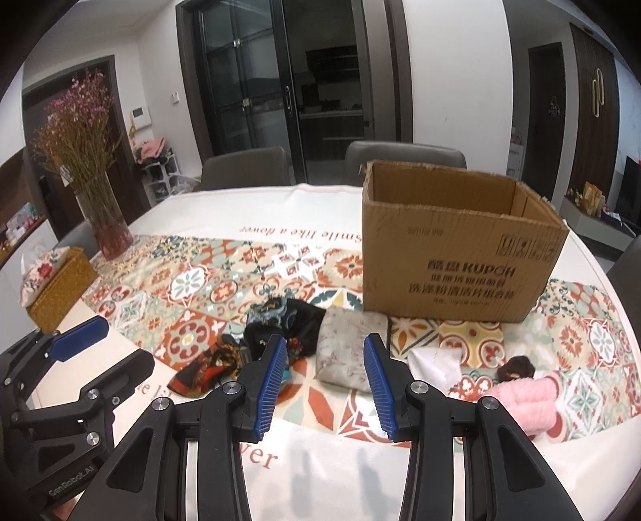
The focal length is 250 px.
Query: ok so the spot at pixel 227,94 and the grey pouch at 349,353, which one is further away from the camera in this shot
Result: Farther: the spot at pixel 227,94
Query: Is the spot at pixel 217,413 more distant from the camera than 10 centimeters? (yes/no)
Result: No.
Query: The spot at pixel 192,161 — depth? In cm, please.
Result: 167.3 centimeters, roughly.
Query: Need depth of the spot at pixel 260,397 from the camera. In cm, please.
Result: 7.6 centimeters from the camera.
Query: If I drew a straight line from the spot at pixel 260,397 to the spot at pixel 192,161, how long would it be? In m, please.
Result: About 2.157 meters, straight-line.
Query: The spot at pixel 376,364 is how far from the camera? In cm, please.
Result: The depth is 9.5 centimeters.
